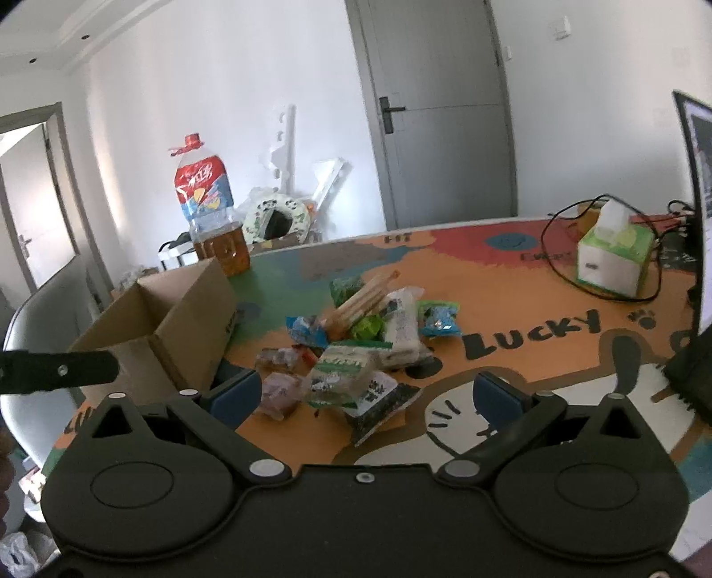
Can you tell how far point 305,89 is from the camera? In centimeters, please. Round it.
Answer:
Roughly 170 centimeters.
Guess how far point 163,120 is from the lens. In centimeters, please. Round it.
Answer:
Depth: 178 centimeters.
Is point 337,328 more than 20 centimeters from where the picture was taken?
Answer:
Yes.
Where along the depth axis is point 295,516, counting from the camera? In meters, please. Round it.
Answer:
The depth is 0.04 meters.
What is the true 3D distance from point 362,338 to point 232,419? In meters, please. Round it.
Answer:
About 0.24 meters, straight-line.
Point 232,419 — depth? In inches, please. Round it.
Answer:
Roughly 4 inches from the viewpoint.
